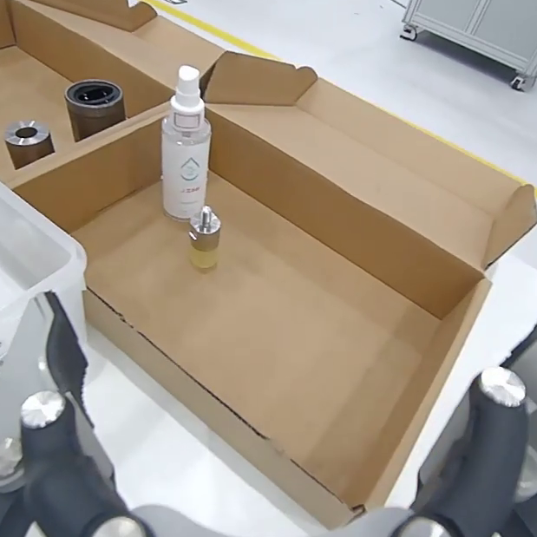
Query: If paper is unrolled rightward across the image from beyond both, which of the short silver metal cylinder at <29, 140> or the white spray bottle at <187, 130> vanishes under it first?
Result: The short silver metal cylinder
Query: If the white spray bottle at <187, 130> is to end up where the short silver metal cylinder at <29, 140> is now, must it go right or left in the camera view?
Result: Left
